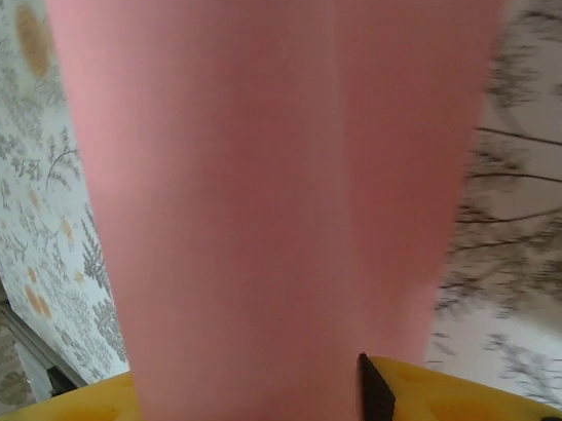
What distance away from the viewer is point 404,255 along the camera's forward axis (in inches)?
4.30

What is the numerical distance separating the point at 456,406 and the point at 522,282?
42 millimetres

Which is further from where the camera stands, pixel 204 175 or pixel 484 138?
pixel 484 138

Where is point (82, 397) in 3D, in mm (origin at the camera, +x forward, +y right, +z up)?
(69, -36, -34)

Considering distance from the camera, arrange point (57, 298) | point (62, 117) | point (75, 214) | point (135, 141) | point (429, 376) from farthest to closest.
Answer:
point (57, 298), point (75, 214), point (62, 117), point (429, 376), point (135, 141)

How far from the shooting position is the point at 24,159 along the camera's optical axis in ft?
1.033

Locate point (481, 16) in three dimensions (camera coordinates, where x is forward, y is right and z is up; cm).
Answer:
(8.7, 4.2, 4.1)

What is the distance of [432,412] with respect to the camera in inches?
2.67

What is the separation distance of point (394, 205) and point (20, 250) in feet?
1.459

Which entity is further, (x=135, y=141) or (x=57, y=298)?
(x=57, y=298)

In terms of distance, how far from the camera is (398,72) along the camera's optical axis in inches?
3.78

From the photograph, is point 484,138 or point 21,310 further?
point 21,310

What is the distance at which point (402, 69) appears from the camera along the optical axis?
0.314 ft

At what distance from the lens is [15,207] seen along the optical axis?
37.7 centimetres

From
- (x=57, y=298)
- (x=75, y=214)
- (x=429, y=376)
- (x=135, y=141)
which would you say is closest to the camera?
(x=135, y=141)

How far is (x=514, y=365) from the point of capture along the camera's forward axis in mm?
105

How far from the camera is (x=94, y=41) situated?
0.050 metres

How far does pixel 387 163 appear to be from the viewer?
0.102 meters

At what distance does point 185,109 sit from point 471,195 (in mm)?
77

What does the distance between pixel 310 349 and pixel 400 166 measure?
5.6 cm

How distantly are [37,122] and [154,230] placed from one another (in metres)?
0.271

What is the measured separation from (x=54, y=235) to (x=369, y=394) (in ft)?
1.042

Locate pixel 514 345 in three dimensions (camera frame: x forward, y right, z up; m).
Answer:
(0.104, 0.060, -0.035)
